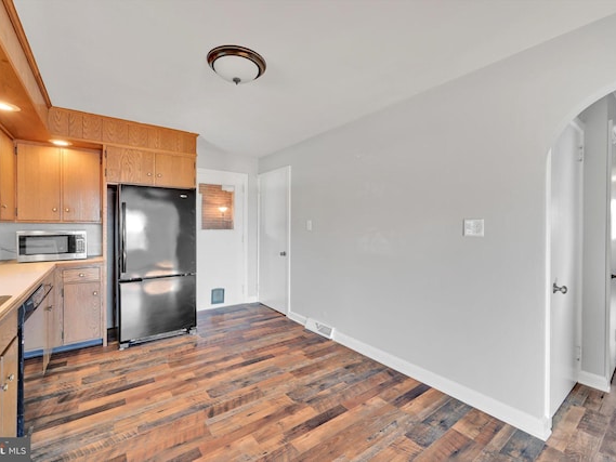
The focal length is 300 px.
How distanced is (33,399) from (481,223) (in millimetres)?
3502

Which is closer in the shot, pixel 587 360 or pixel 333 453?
pixel 333 453

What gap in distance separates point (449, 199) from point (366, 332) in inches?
60.1

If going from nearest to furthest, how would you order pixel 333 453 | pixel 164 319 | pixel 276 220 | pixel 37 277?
1. pixel 333 453
2. pixel 37 277
3. pixel 164 319
4. pixel 276 220

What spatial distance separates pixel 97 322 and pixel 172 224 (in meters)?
1.27

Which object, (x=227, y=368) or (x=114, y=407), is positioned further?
(x=227, y=368)

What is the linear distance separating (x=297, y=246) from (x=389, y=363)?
1827 mm

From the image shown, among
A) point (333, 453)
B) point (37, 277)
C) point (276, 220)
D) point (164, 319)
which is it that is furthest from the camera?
point (276, 220)

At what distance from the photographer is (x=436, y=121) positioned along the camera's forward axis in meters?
2.42

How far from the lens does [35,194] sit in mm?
2964

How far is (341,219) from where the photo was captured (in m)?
3.31

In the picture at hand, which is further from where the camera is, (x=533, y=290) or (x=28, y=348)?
(x=28, y=348)

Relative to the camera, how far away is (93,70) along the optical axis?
2.20m

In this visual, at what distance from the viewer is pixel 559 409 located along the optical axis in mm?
2159

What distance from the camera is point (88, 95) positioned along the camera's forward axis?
2.61m

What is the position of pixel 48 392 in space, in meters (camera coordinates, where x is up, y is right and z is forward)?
(-1.24, -2.00, 2.26)

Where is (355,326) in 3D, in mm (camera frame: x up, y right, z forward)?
(-998, 496, 3144)

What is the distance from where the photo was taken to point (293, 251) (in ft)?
13.4

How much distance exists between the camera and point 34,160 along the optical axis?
2.95 meters

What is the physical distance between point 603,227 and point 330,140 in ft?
8.35

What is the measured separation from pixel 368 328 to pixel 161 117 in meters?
3.06

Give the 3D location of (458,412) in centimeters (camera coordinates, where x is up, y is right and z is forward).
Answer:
(-128, 105, 212)

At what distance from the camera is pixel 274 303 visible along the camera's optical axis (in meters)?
4.47
